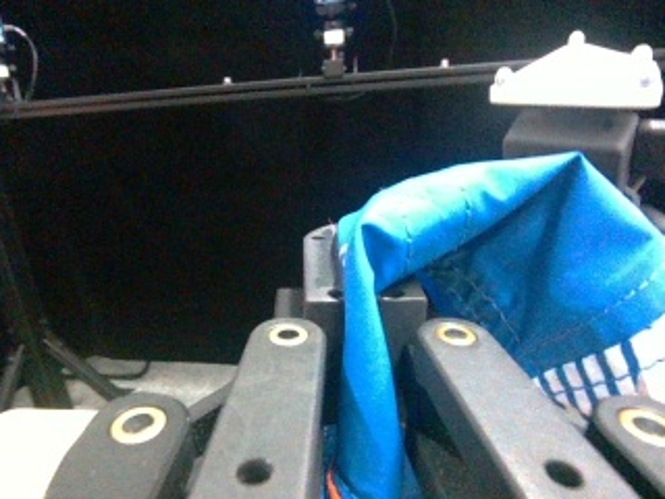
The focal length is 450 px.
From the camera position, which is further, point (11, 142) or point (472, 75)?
point (11, 142)

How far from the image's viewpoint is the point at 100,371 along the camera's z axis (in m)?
1.588

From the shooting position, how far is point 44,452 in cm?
47.7

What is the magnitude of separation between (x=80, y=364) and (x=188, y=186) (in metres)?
0.679

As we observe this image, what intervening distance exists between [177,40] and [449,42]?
702 mm

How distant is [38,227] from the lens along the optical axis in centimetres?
142.5

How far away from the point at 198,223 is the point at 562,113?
1262mm

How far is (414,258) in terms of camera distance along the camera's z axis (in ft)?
0.285

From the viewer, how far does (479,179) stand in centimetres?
9.2

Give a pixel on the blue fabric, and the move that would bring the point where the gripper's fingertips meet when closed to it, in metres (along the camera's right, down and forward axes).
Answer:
(528,258), offset (0.043, -0.005, -0.007)

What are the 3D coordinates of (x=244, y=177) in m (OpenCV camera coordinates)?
(-0.255, -0.205, 1.281)

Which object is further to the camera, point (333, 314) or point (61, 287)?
point (61, 287)

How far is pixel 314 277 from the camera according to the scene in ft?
0.302

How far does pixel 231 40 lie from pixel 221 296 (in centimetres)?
75.7

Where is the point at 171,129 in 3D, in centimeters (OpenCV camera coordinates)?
(-46.1, -34.1, 125.7)

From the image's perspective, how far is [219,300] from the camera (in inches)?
56.92

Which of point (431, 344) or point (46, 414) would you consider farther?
point (46, 414)

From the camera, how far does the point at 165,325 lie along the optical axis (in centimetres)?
151.6
